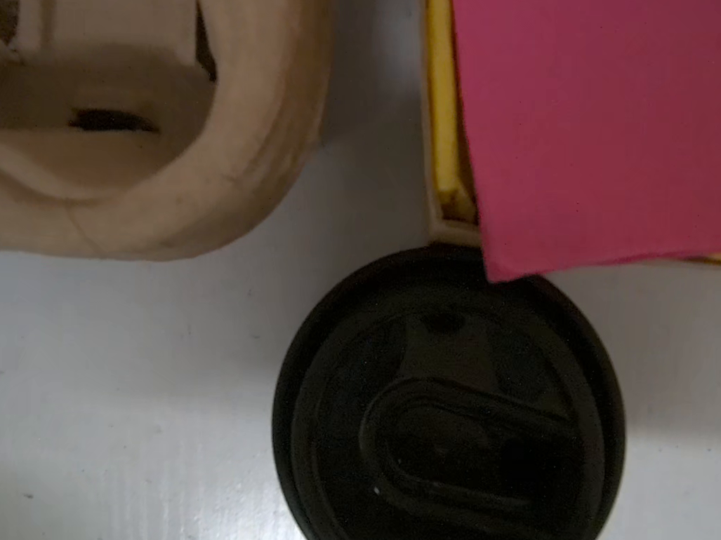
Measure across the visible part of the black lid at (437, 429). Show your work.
Physical size ≈ 8.2 cm
Edge pixels: (284, 361), (612, 508)
Size in the image = √((612 - 284)² + (508 - 361)²) = 359 px
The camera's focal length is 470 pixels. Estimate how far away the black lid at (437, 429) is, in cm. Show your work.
Depth = focal length · physical size / size in the image = 470 · 8.2 / 359 = 10.7 cm
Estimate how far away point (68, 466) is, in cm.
15.3
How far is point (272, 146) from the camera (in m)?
0.079
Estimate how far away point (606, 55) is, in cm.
8.3
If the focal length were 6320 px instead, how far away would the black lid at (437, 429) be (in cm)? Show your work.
Depth = focal length · physical size / size in the image = 6320 · 8.2 / 359 = 144.4 cm
